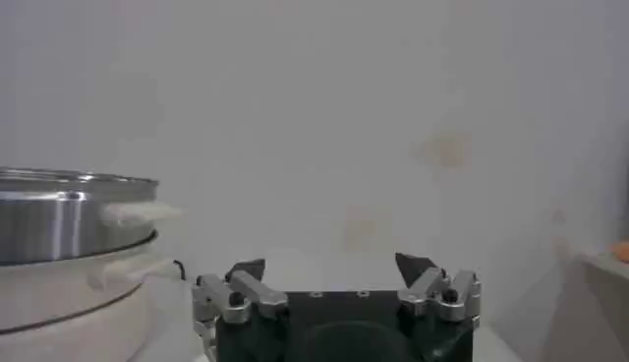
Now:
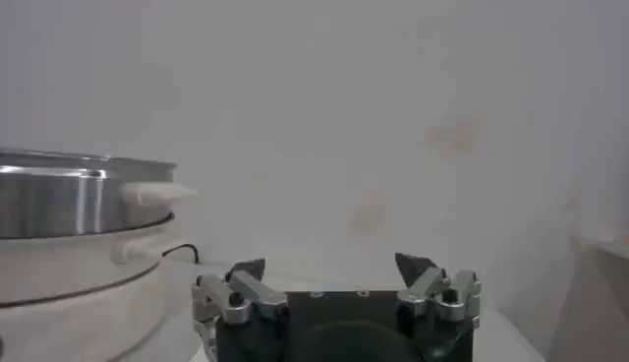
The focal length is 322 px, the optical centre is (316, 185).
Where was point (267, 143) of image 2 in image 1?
[255, 157]
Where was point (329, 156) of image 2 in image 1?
[317, 171]
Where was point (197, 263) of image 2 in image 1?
[183, 279]
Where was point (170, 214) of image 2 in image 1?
[153, 233]
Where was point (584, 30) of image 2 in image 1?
[563, 49]
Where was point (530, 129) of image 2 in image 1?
[515, 144]
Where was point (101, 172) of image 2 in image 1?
[80, 194]
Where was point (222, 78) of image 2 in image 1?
[210, 92]
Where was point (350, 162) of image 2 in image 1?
[338, 177]
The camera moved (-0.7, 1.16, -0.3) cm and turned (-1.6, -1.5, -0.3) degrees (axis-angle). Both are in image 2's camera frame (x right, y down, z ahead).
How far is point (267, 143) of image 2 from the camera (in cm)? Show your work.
In image 1: (255, 157)
Lens distortion: small
Without the rotation = (255, 157) rotated by (1.6, 1.5, 0.3) degrees = (264, 148)
Shift in y = 148 - 143 = 5 px, too small to triangulate
Depth by eye ~ 66.0 cm
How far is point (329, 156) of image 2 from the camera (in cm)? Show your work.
In image 1: (317, 171)
Lens distortion: small
Without the rotation = (317, 171) rotated by (1.6, 1.5, 0.3) degrees = (326, 162)
Shift in y = 162 - 156 = 6 px, too small to triangulate
Depth by eye ~ 63.8 cm
